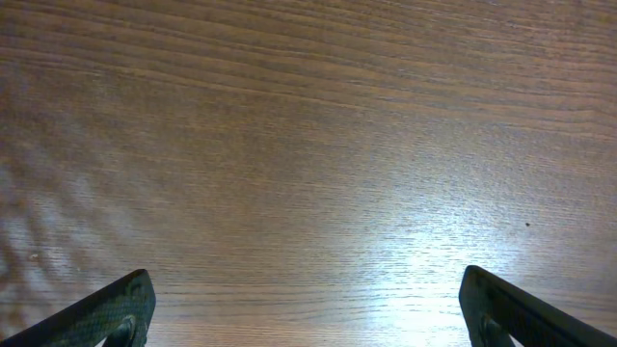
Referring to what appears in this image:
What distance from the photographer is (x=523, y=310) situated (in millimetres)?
68

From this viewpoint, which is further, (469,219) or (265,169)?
(469,219)

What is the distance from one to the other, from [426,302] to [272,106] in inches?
7.74

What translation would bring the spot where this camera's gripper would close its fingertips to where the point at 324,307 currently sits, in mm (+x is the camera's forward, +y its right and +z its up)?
(149, 13, -71)

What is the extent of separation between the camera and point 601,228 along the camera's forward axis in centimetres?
24.2

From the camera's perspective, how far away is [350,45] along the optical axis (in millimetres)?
178

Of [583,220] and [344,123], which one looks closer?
[344,123]

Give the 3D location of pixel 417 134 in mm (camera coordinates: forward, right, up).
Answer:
(200, 70, 25)

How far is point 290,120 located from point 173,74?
71mm

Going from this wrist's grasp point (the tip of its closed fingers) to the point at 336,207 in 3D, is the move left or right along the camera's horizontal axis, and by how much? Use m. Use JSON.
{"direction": "right", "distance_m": 0.020}

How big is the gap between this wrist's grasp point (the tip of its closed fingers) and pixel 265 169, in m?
0.114

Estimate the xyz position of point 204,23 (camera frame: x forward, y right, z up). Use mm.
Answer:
(167, -56, 81)

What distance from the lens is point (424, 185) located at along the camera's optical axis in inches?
8.43

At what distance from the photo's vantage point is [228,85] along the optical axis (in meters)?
0.179

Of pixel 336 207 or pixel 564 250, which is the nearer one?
pixel 336 207

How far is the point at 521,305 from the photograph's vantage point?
0.228ft

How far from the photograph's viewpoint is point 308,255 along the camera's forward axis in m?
0.226

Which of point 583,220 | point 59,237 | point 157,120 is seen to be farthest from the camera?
point 583,220

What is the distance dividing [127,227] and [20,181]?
66 millimetres

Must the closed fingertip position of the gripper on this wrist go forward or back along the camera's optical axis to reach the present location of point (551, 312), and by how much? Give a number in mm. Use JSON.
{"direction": "back", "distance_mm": 30}

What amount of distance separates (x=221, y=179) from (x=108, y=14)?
10.6 centimetres

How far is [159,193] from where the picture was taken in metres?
0.198

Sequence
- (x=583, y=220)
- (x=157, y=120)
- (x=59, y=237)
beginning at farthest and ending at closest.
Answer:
1. (x=583, y=220)
2. (x=59, y=237)
3. (x=157, y=120)

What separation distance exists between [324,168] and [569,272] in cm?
22.7

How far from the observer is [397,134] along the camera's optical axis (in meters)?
0.199

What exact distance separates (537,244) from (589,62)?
0.134 m

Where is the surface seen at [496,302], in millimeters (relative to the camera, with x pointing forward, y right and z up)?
(78, 47, -32)
